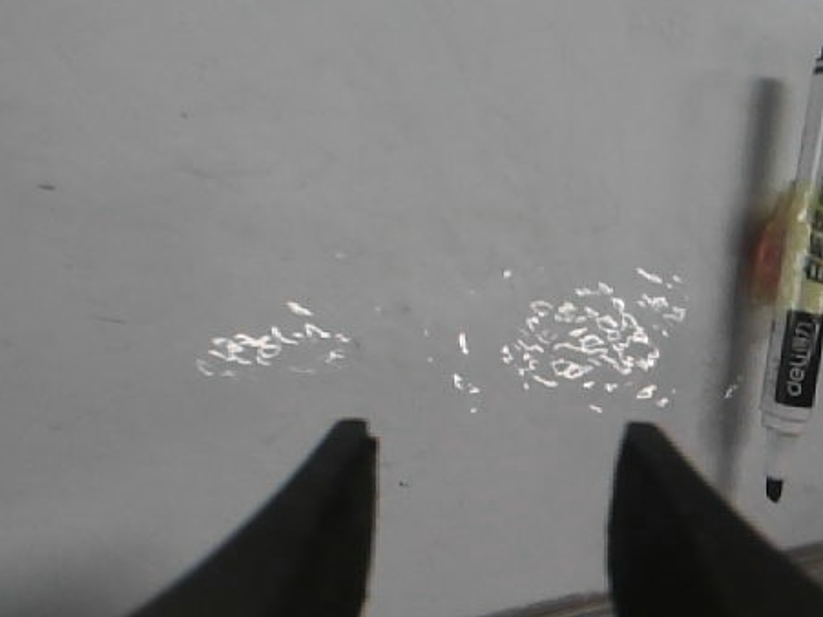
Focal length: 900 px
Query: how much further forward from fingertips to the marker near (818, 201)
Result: Roughly 14.9 cm ahead of the tips.
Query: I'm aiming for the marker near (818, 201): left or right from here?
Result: Right, judging by the image.
